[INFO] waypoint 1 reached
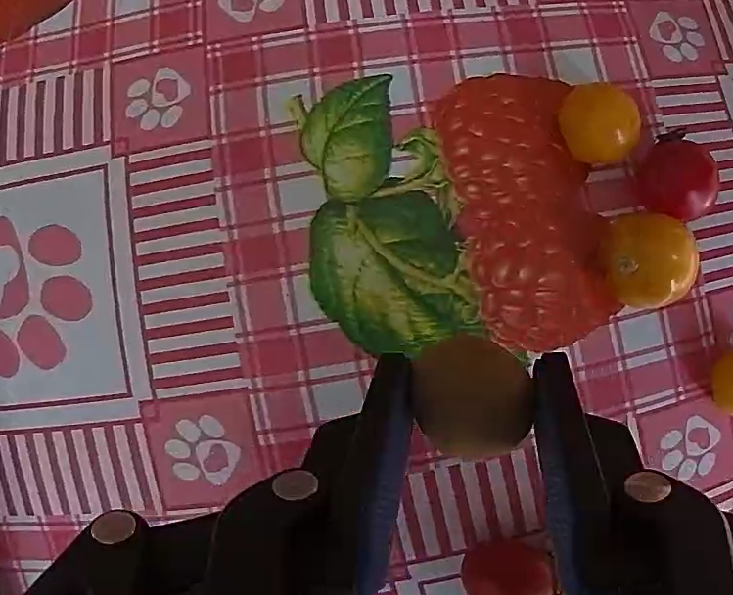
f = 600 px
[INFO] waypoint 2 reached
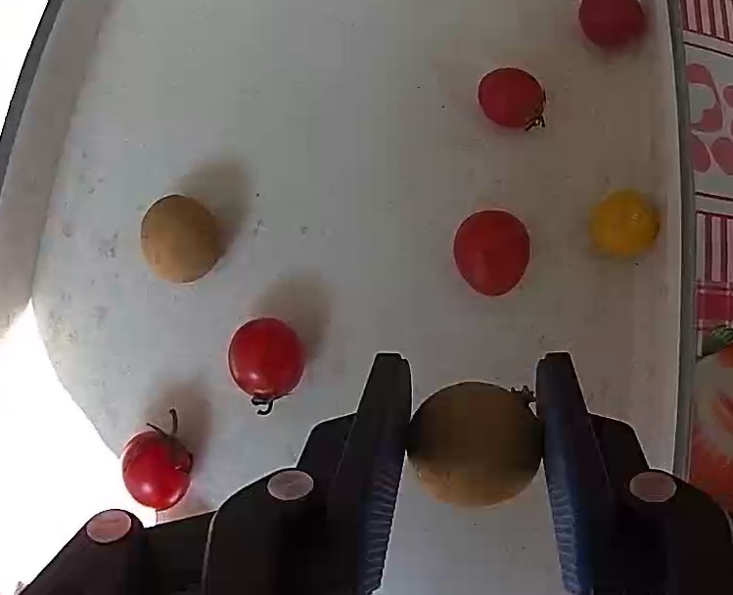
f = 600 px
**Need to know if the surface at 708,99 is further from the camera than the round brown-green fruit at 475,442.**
yes

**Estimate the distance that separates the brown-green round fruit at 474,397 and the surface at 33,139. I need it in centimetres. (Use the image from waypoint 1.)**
approx. 13.8 centimetres

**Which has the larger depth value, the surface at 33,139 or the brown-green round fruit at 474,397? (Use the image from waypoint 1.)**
the surface at 33,139

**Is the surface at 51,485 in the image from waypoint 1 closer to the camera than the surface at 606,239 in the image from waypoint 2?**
yes

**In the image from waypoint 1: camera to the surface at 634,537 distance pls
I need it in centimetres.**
approx. 7.2 centimetres

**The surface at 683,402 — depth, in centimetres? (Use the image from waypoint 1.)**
approx. 14.8 centimetres

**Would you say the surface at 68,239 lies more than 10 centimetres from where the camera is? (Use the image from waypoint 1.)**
yes

